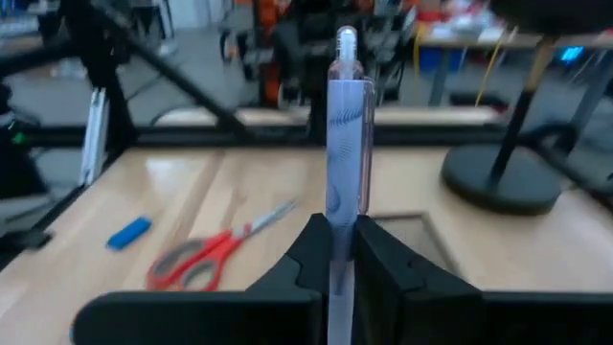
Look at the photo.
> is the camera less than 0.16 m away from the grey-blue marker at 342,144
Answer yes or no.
yes
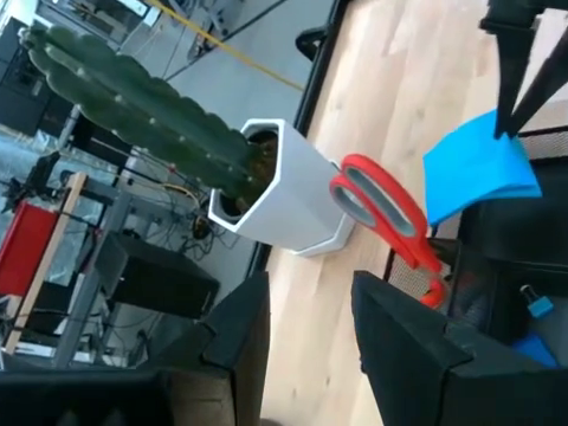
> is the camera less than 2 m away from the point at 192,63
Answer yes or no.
no
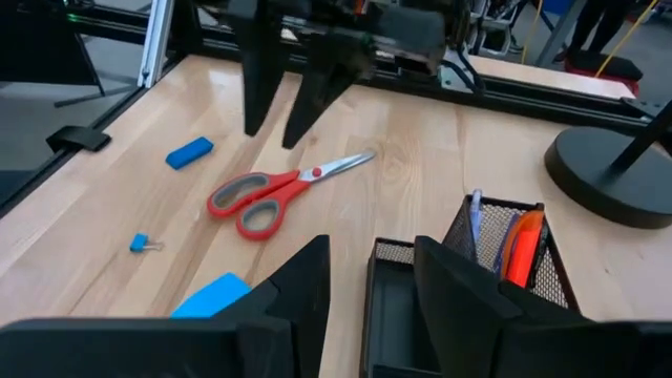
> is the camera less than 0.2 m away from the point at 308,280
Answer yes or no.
yes
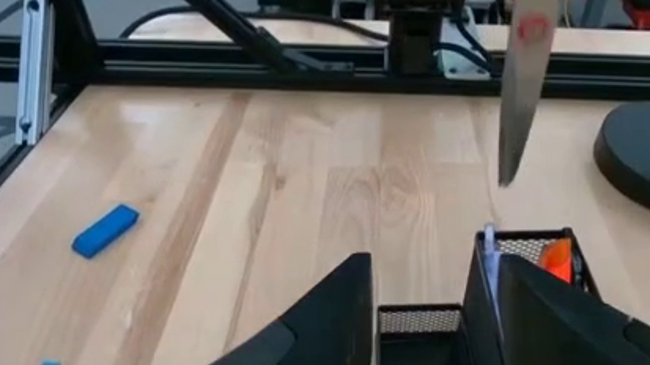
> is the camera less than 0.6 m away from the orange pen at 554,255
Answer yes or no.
yes
